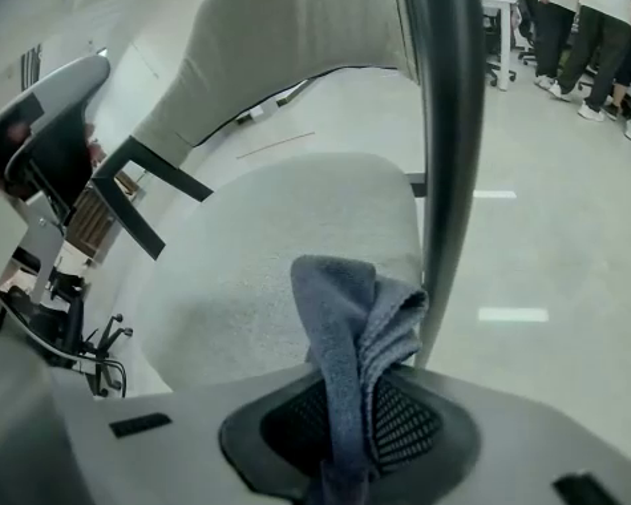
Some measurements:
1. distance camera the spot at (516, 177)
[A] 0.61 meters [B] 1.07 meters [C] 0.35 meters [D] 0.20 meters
[A]
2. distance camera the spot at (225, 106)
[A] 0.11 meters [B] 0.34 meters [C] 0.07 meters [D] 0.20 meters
[B]
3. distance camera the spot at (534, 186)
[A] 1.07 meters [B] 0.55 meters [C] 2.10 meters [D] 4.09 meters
[B]
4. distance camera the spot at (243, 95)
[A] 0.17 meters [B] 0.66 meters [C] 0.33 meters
[C]
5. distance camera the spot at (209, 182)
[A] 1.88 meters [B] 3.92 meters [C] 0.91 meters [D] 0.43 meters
[A]
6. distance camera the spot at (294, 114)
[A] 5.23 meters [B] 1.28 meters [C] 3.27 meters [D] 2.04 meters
[D]
